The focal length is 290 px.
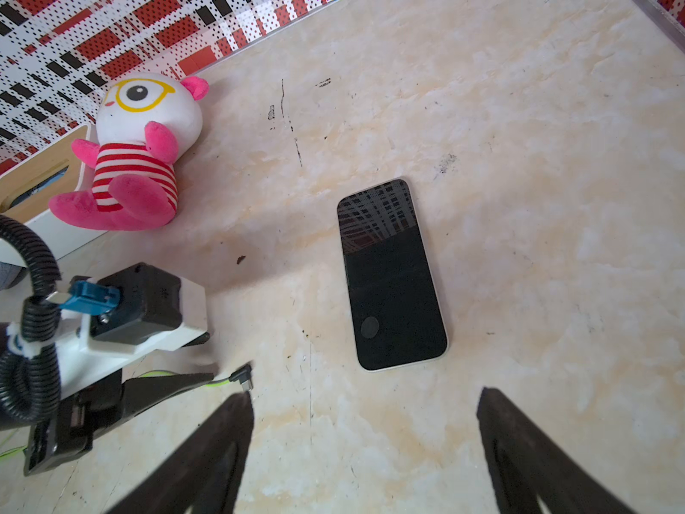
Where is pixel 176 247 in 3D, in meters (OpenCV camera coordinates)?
(-0.196, -0.011, 0.355)

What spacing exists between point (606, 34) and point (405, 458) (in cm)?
38.8

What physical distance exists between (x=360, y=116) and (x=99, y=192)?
0.29m

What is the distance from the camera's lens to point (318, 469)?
21.8 cm

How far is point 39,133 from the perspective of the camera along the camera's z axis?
580 mm

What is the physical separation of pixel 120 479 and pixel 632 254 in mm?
454

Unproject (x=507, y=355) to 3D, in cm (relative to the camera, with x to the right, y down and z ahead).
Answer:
(11.7, 6.5, 19.8)

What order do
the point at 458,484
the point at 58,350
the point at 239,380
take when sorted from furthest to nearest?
the point at 239,380 → the point at 458,484 → the point at 58,350

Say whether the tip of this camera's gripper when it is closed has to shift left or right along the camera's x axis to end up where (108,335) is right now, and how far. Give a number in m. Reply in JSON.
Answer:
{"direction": "left", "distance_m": 0.128}

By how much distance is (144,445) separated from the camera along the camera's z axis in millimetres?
279

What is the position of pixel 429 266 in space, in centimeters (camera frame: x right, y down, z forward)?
(7.4, 0.7, 23.8)

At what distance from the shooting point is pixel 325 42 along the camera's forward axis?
39.3 centimetres

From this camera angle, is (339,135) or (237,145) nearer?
(339,135)

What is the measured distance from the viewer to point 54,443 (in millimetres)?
174

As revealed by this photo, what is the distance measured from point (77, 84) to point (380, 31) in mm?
522

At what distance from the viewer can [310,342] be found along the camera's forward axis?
254mm

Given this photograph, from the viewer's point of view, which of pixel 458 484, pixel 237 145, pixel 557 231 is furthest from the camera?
pixel 237 145

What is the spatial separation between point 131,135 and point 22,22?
297mm

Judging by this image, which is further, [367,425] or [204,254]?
[204,254]

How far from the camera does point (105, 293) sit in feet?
0.51

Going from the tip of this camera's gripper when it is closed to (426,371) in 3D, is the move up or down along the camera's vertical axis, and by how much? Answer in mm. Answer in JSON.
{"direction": "down", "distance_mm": 31}

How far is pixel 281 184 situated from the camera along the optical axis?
33.0cm

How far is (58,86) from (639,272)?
2.649 feet

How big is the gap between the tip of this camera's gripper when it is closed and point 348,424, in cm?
14.3

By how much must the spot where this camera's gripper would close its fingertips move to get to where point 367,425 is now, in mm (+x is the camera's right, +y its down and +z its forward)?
(12, 68, 120)

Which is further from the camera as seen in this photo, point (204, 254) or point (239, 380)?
point (204, 254)

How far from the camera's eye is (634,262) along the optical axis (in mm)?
187
